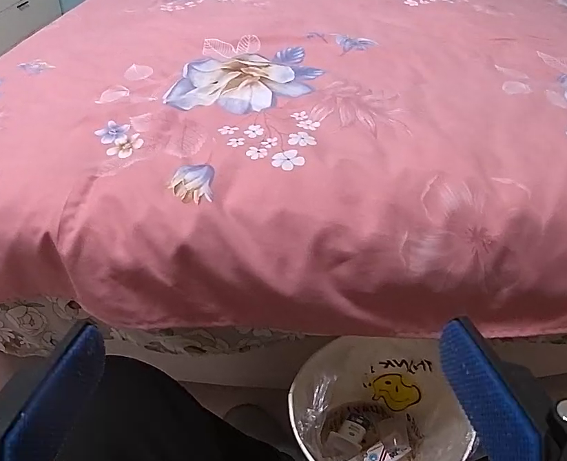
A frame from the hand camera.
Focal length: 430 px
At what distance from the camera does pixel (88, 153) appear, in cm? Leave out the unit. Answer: 46.6
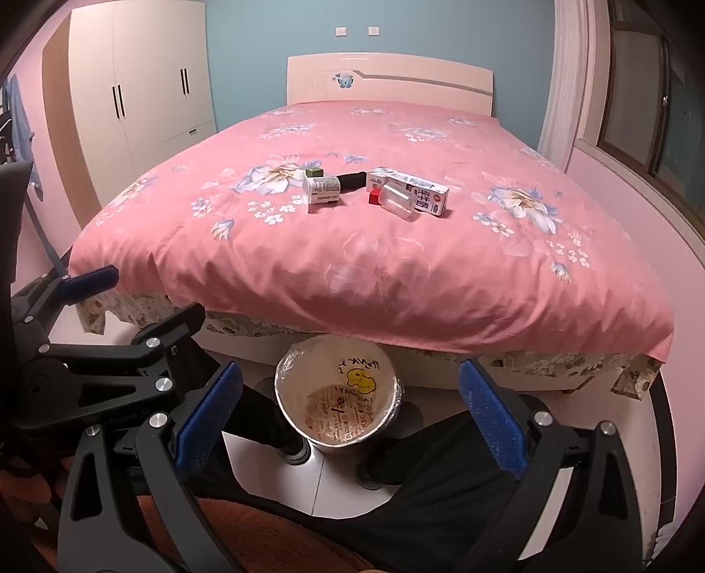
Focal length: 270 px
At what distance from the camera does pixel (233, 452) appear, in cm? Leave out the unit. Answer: 62.4
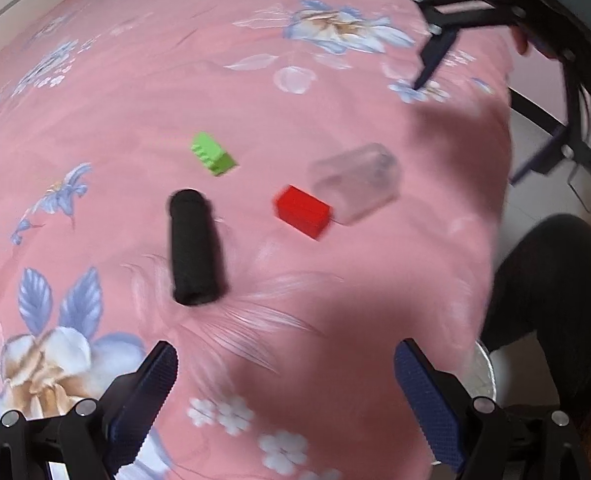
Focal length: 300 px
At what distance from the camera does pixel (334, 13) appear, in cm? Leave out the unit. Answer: 42.0
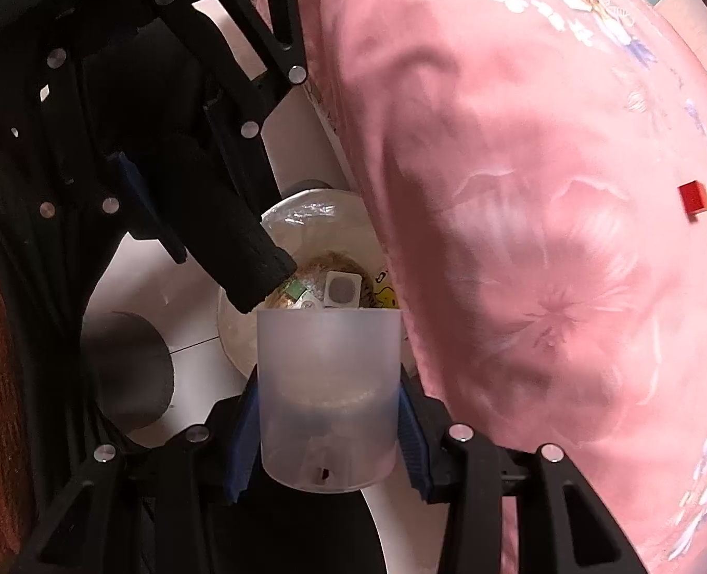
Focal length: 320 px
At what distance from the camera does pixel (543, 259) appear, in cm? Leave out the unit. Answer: 13.1
